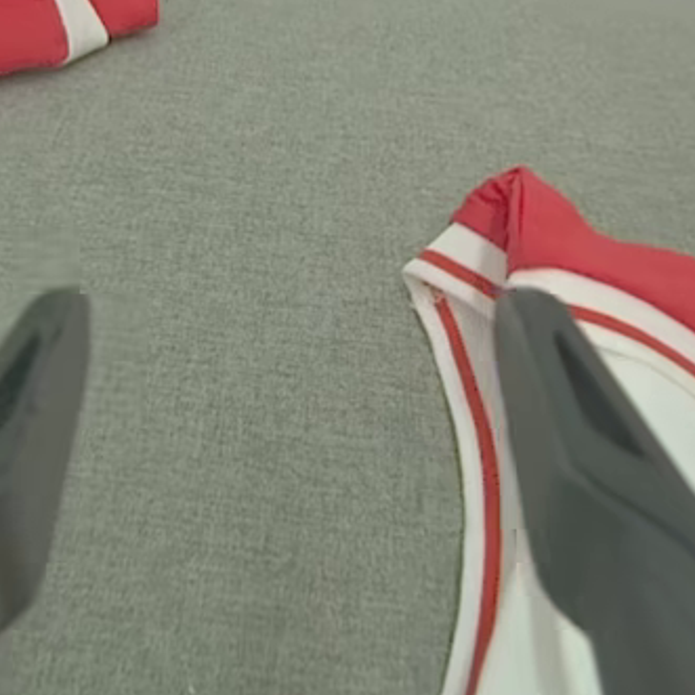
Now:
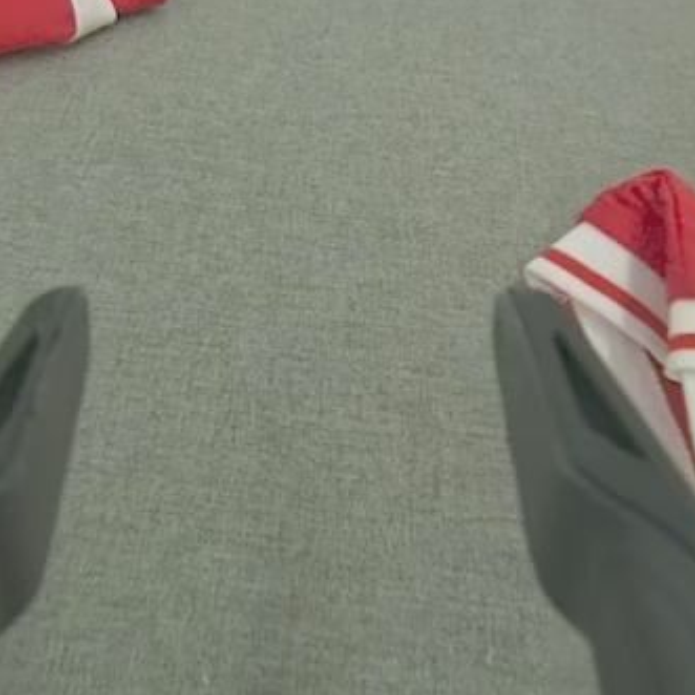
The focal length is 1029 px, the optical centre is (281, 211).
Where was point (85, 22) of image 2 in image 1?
[77, 45]
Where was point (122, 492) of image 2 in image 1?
[111, 506]
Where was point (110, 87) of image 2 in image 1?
[101, 108]
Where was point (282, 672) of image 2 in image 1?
[267, 683]
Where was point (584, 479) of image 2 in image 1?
on the gripper
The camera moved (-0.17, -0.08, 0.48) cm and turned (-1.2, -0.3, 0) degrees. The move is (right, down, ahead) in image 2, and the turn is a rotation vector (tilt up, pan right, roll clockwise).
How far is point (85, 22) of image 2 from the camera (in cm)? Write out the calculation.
In image 1: (77, 45)
Lens distortion: small
Without the rotation = (77, 45) rotated by (1.2, 0.3, 0) degrees = (82, 23)
Parallax in x = 82 - 85 = -3 px, too small to triangulate
Estimated depth: about 31.4 cm
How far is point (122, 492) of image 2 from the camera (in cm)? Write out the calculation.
In image 1: (111, 506)
Lens distortion: small
Without the rotation = (111, 506) rotated by (1.2, 0.3, 0) degrees = (117, 483)
Parallax in y = 483 - 492 = -9 px, too small to triangulate
Estimated depth: about 20.3 cm
